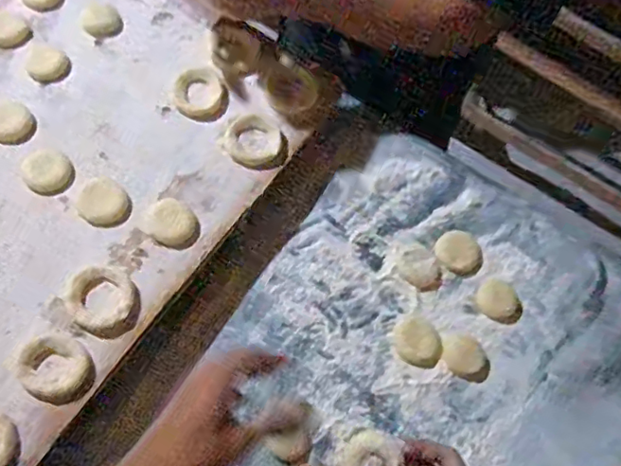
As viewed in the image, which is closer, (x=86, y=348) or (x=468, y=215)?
(x=86, y=348)

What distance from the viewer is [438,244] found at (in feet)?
2.229

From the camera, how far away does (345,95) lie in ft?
2.463

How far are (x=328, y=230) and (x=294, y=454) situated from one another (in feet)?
0.859

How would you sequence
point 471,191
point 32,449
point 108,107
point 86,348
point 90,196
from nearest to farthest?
point 32,449
point 86,348
point 90,196
point 108,107
point 471,191

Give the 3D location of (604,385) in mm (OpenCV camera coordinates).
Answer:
(318, 171, 644)

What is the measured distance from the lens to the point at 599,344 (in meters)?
0.670

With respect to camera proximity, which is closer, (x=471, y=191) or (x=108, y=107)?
(x=108, y=107)

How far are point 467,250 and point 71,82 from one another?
500 millimetres

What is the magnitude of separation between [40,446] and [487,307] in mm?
494

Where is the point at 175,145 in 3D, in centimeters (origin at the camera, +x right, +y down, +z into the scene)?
(-15.4, -9.6, 63.3)

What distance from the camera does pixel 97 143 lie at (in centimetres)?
62.1

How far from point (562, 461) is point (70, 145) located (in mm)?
621

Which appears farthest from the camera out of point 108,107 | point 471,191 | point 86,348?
point 471,191

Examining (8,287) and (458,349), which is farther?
(458,349)

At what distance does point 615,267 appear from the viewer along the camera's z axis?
715 mm

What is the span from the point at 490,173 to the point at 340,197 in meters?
0.199

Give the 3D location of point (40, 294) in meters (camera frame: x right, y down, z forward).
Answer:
(-0.266, 0.060, 0.521)

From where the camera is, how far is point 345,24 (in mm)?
722

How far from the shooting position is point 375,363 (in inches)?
23.90

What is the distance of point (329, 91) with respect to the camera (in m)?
0.740

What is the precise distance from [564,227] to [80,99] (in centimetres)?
59.6

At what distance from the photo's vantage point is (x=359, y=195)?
2.307 ft
